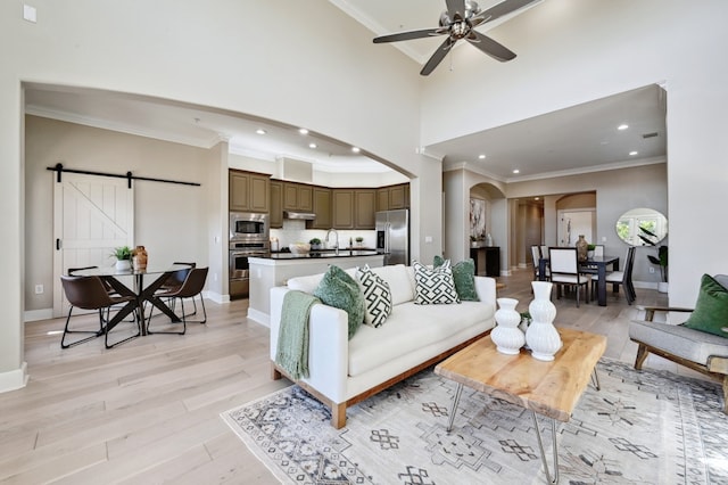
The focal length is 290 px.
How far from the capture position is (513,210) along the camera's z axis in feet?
31.7

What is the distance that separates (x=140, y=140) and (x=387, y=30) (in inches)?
180

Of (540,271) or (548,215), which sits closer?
(540,271)

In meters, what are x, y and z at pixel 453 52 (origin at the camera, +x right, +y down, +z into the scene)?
(1.52, -3.23, 4.98)

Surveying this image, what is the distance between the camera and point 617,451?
162cm

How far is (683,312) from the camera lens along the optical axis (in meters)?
2.73

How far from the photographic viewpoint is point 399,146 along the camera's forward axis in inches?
201

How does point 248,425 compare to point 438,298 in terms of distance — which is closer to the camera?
point 248,425

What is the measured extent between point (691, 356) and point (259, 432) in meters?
3.09

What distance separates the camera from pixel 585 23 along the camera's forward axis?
3748 mm

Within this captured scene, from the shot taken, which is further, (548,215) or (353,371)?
(548,215)

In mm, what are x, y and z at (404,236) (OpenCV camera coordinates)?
(860, -133, 6215)

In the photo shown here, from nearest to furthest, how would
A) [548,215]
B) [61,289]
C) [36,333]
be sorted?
[36,333]
[61,289]
[548,215]

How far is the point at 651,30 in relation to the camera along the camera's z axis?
10.8 ft

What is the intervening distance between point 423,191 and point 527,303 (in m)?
2.74

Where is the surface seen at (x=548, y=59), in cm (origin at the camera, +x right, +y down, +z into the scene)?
(254, -251, 401)

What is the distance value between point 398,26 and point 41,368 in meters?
5.95

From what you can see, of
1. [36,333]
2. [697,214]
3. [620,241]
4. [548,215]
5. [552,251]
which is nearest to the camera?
[697,214]

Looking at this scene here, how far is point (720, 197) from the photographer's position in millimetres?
2684

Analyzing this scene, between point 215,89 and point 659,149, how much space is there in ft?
26.3

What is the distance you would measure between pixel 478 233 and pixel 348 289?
7766 millimetres

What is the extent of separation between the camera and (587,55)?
12.2 feet

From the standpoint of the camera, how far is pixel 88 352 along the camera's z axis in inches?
118
